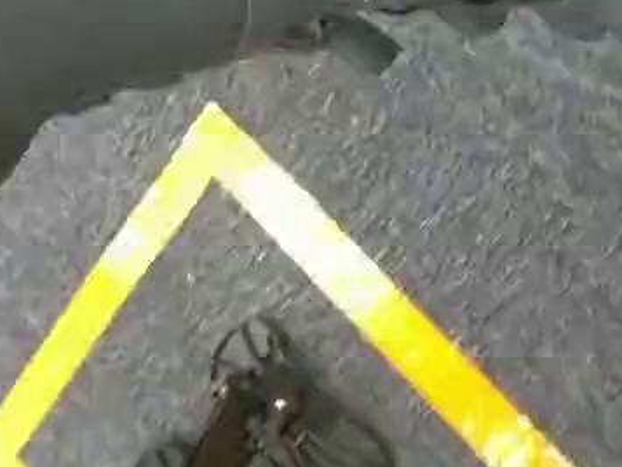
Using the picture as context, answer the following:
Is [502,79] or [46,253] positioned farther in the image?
[46,253]

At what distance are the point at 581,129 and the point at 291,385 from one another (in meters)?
0.365

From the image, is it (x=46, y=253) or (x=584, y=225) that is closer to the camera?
(x=584, y=225)

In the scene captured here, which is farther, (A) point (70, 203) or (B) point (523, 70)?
(A) point (70, 203)

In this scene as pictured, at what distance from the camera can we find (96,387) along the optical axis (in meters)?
0.924

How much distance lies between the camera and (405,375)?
712 millimetres

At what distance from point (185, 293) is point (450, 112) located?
350mm

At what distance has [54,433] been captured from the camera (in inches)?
37.88

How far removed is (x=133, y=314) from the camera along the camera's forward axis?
889 millimetres

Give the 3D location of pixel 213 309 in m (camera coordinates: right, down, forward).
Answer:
(-0.095, 0.078, 0.828)

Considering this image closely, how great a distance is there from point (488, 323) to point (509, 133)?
0.562 feet

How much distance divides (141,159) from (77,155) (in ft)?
0.308

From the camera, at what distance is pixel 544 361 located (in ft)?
2.113

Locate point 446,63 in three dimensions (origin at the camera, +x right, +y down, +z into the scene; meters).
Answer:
(0.124, -0.156, 0.679)

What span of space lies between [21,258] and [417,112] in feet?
1.745

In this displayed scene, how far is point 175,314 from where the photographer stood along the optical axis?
0.857m

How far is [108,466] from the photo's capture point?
0.919 meters

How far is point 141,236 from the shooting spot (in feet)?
2.882

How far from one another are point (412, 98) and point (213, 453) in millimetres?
347

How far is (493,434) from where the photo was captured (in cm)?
67.2

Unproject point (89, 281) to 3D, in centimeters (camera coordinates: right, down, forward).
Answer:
(-23.9, 5.2, 92.3)
